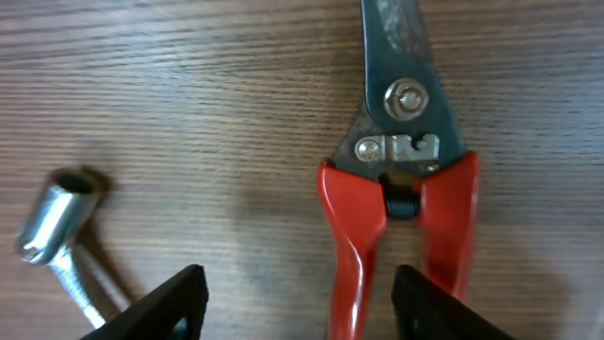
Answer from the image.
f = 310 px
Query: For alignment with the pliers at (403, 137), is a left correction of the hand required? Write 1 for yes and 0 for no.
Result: 0
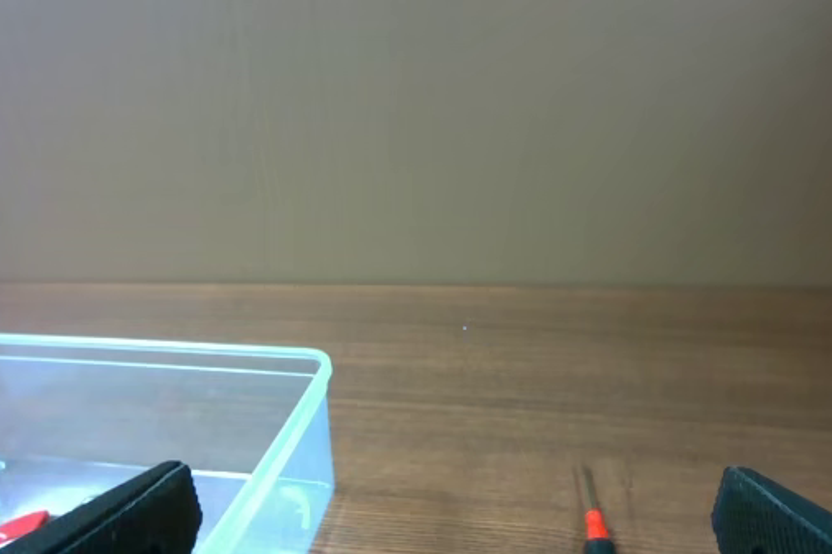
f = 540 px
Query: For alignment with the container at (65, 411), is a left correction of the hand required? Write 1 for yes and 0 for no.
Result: 1
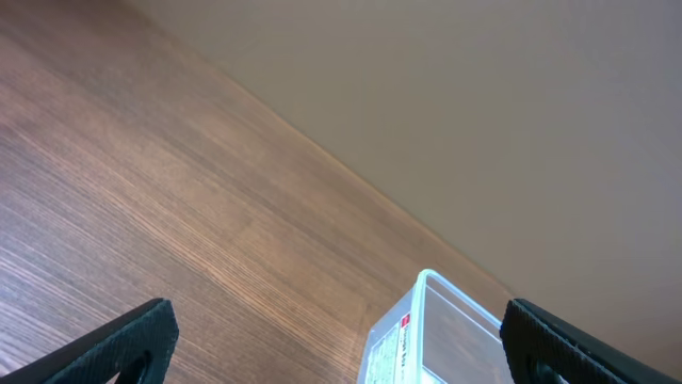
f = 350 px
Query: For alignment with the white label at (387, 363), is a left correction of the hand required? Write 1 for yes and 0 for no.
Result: 0
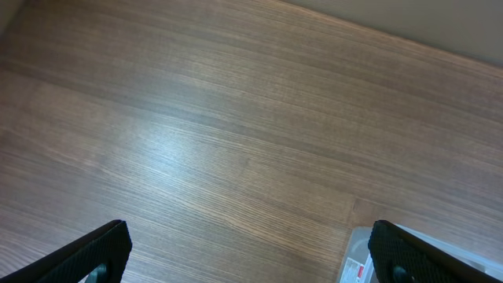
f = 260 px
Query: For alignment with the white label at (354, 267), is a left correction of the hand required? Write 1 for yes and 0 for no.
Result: 0
